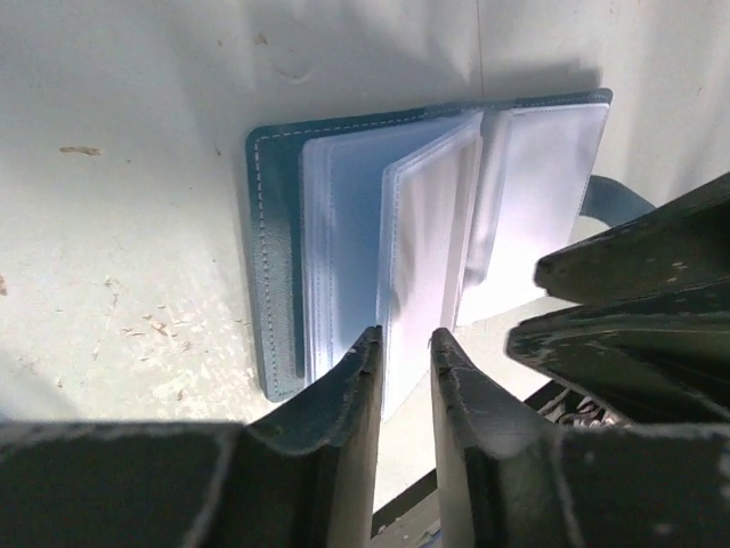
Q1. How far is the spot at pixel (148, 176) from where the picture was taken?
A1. 127 mm.

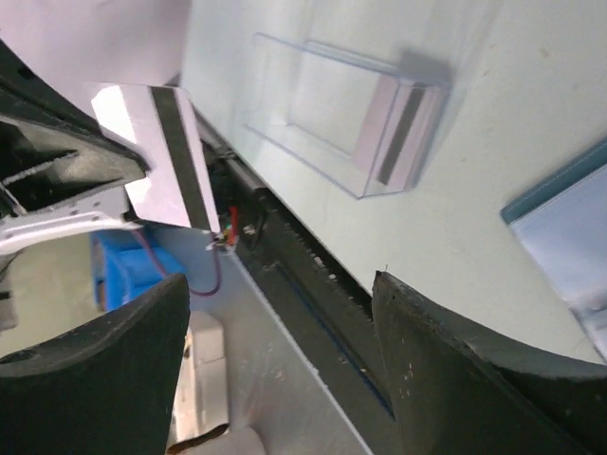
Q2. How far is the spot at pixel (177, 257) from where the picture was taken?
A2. 805 mm.

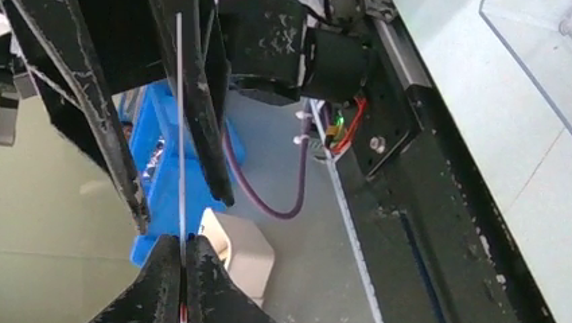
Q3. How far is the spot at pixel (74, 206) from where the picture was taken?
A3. 1531 mm.

